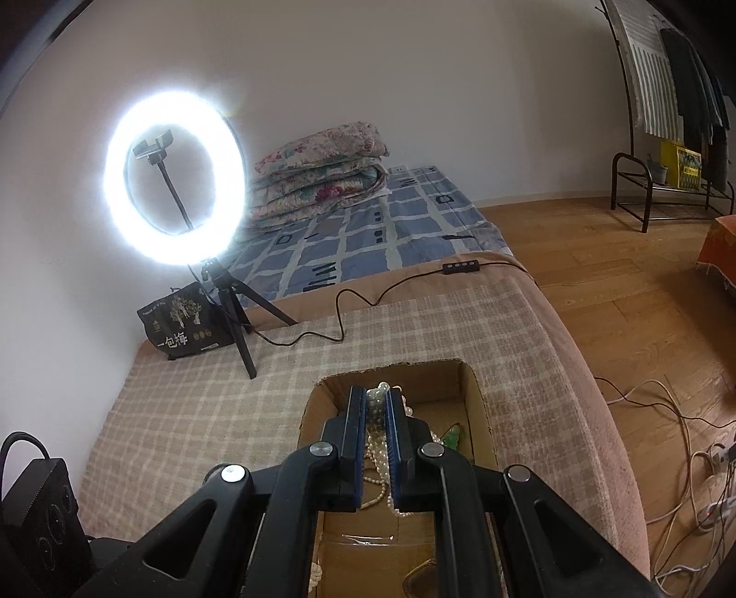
Q: Which one is closer up, the surface at 261,243 or the surface at 564,376?
A: the surface at 564,376
Q: Which one is closer up, the surface at 263,258 or the surface at 190,423?
A: the surface at 190,423
Q: Which one is closer up, the surface at 472,149 or the surface at 257,490?
A: the surface at 257,490
